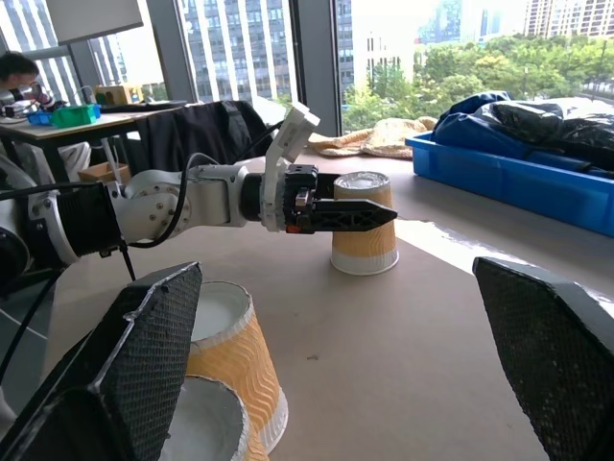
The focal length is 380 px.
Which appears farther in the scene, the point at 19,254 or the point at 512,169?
the point at 512,169

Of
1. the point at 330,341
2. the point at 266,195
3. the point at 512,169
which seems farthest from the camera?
the point at 512,169

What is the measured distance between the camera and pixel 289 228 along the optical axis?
349 mm

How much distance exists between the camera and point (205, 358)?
187 millimetres

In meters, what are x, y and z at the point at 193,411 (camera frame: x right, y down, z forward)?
(-0.039, 0.066, 0.137)

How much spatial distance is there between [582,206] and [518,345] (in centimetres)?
40.4

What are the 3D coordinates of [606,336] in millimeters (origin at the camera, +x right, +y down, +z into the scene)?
(49, 17, 60)

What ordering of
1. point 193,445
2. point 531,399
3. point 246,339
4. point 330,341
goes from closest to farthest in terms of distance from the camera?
point 531,399
point 193,445
point 246,339
point 330,341

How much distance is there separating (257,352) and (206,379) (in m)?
0.057

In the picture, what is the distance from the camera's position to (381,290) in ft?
1.111

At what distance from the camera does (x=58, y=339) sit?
31.5 cm

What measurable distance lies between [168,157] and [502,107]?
938mm

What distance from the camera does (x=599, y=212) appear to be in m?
0.382

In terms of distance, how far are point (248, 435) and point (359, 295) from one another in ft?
0.702

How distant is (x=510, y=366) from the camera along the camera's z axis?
0.083m

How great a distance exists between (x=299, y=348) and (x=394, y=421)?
0.288 feet

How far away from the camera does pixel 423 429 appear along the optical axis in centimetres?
21.2

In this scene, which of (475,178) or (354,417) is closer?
(354,417)

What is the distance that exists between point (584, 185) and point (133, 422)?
0.460 m

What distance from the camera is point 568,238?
0.387 m

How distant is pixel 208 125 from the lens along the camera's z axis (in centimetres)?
120.3

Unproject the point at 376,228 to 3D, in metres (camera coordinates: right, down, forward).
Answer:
(0.069, -0.002, 0.348)

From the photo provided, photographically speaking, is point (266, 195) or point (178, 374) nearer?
point (178, 374)
